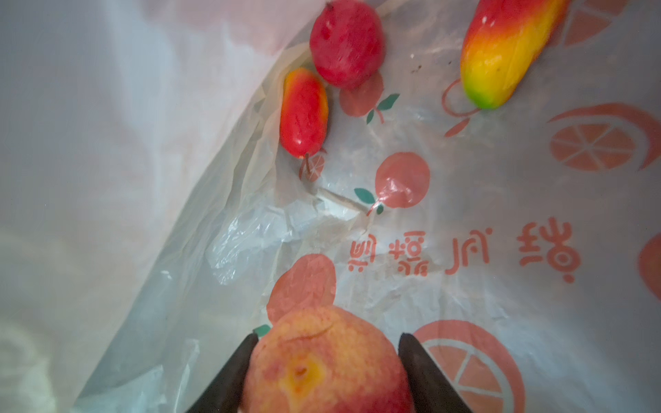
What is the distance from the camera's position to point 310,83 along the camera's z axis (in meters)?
0.21

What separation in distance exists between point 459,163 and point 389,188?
0.181 ft

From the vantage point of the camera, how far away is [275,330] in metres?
0.08

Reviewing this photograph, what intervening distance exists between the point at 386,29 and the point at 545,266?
217 millimetres

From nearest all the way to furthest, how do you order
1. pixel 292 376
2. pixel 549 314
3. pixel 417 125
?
pixel 292 376 < pixel 549 314 < pixel 417 125

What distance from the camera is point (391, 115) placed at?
0.670 feet

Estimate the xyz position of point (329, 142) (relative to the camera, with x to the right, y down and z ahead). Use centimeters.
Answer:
(0.3, -6.4, 23.2)

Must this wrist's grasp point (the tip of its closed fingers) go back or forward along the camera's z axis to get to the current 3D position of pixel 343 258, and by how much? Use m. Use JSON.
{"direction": "forward", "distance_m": 0.121}

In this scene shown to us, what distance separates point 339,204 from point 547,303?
16.1 centimetres

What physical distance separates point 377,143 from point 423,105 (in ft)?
0.15

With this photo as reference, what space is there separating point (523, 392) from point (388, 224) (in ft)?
0.43

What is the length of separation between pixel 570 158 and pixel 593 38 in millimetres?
70

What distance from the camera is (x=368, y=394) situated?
0.06 m

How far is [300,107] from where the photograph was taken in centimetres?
21.0

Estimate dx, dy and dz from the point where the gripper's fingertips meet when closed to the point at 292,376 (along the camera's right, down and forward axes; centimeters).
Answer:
(-1.1, -0.7, -2.9)

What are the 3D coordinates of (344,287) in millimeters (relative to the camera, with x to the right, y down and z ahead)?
(16, 65, 212)

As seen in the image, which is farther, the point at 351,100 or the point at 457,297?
the point at 351,100

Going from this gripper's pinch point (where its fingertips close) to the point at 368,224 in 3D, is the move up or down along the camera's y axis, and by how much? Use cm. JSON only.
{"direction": "up", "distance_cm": 3.9}

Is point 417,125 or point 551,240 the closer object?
point 551,240

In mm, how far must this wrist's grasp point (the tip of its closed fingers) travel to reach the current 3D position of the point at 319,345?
28

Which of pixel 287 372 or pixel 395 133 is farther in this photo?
pixel 395 133

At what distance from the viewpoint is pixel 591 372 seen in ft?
0.44

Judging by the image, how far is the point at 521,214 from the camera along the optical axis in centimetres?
15.7

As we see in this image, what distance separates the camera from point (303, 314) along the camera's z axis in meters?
0.08

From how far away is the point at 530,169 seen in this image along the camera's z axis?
0.510 ft

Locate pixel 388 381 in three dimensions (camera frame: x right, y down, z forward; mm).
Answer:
(18, 45, 66)

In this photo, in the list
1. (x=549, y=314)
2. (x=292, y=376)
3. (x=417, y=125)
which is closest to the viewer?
(x=292, y=376)
